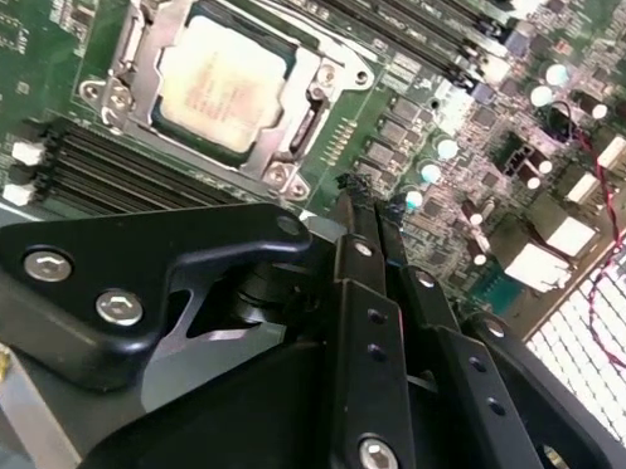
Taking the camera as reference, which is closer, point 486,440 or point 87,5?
point 486,440

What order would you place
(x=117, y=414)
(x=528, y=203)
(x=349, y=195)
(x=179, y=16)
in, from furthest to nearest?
(x=528, y=203) → (x=179, y=16) → (x=349, y=195) → (x=117, y=414)

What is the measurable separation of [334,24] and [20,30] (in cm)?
12.0

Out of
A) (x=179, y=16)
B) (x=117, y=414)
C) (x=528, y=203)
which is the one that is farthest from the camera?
(x=528, y=203)

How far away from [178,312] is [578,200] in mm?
181

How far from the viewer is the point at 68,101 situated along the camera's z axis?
208 millimetres

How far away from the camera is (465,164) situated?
8.54 inches

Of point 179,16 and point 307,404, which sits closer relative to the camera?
point 307,404

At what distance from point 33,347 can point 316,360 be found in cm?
4.3

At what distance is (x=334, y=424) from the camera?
64 mm

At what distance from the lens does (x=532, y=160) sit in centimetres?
21.0

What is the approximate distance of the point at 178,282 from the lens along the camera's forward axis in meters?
0.088

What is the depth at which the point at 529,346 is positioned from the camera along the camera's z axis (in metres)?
0.216

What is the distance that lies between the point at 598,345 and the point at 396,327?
0.127 metres

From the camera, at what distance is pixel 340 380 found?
0.238 ft

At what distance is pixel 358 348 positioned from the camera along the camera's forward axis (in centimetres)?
8.0

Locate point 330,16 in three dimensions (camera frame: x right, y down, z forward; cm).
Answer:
(0.7, -8.1, 18.8)

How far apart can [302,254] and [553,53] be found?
0.487ft

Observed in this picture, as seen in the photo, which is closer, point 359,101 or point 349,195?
point 349,195

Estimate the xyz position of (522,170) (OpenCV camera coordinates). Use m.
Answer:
(0.090, -0.028, 0.212)

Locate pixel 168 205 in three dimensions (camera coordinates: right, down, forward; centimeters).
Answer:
(-6.5, -1.3, 22.8)

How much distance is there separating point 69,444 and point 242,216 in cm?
5.6

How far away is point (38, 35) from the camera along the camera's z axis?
19.6 cm
